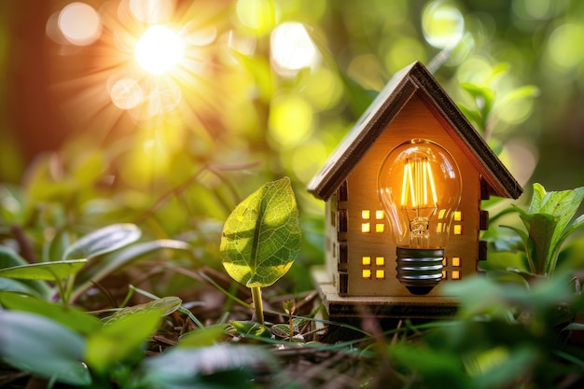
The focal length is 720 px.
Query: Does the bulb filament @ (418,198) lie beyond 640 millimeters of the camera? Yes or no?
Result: No.
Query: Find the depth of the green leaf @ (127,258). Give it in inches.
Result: 22.1 inches.
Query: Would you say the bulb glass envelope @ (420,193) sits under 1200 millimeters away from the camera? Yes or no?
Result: Yes.
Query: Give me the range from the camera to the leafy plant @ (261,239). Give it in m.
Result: 0.461 meters.
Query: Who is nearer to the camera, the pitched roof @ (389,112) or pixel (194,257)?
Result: The pitched roof @ (389,112).
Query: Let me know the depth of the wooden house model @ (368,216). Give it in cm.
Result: 51.4 centimeters.
